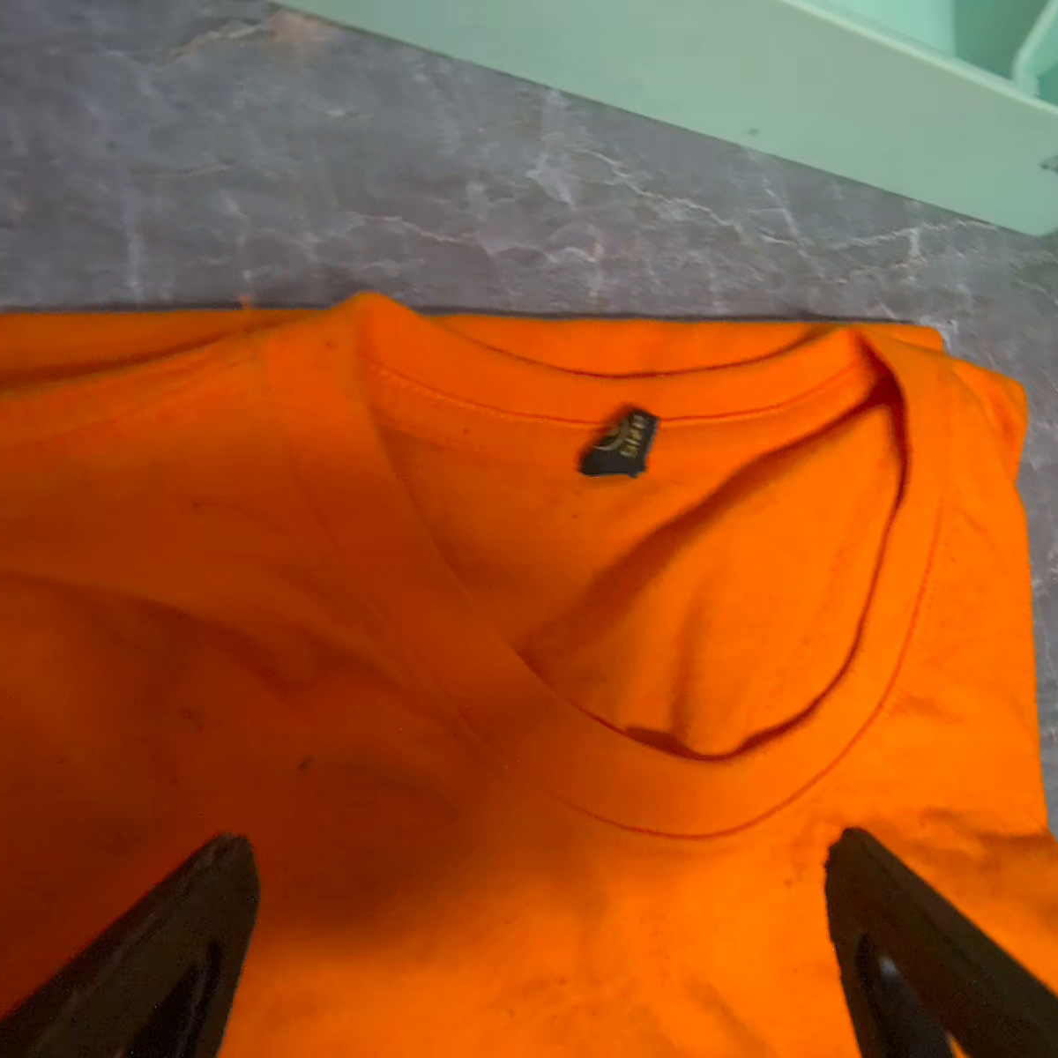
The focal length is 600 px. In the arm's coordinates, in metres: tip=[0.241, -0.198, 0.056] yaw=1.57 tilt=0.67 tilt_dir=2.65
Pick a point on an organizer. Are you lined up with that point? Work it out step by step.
Organizer: at (1016, 112)
Where the gripper would land if lowered vertically: (481, 794)
Offset right in the image ≈ 0.147 m
Offset up in the image ≈ 0.166 m
Image right, in the arm's axes = (cos(yaw), sin(yaw)) = (cos(1.57), sin(1.57)) = (0.001, 1.000)
Image up, in the arm's axes = (-sin(yaw), cos(yaw)) = (-1.000, 0.001)
Move = offset right × image right + offset up × image up = 0.147 × (0.001, 1.000) + 0.166 × (-1.000, 0.001) = (-0.166, 0.147) m
Goal = tip + move = (0.241, -0.198) + (-0.166, 0.147) = (0.075, -0.051) m
Distance to move = √((-0.166)² + 0.147²) = 0.222 m
Lined up (within 0.02 m)? 0.222 ≥ 0.02, so no
